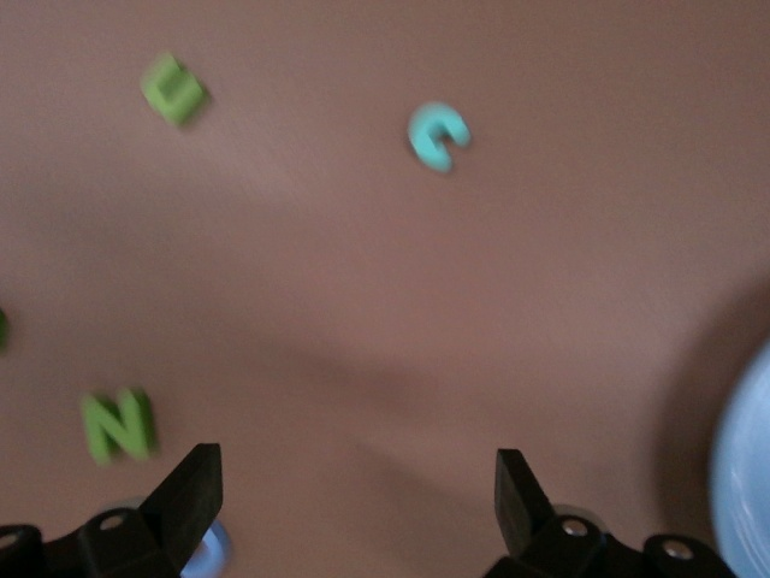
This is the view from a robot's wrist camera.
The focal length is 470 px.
In order to align with the blue plate located at (741, 448), should the arm translate left or right? Answer: right
Distance from the jaw tips to the blue plate located at (741, 448) along the approach axis (centimeters)? Number only. Answer: 3.8
